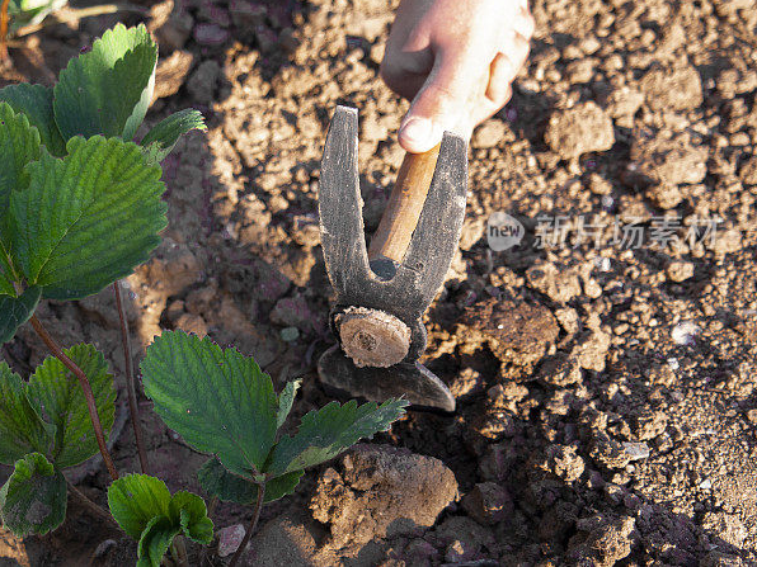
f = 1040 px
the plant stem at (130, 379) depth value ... 61.3 centimetres.
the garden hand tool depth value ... 65.2 centimetres.
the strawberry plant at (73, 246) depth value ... 49.5 centimetres.
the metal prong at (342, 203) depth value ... 63.5 centimetres.
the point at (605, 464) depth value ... 62.9 centimetres.
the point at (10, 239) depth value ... 50.4 centimetres.
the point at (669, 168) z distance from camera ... 78.6 centimetres.
